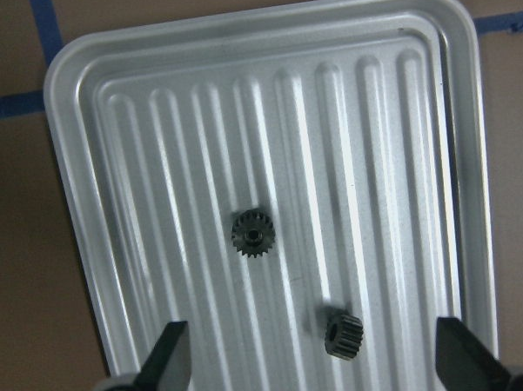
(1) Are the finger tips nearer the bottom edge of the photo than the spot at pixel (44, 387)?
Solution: No.
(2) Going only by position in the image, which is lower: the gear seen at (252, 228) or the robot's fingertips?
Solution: In the image, the robot's fingertips appear lower than the gear seen at (252, 228).
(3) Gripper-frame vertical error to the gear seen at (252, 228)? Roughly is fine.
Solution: The gripper should go 3 cm up.
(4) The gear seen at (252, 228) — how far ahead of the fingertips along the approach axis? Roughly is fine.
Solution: The gear seen at (252, 228) is 4 cm ahead.
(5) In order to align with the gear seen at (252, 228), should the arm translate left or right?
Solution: Left, judging by the image.
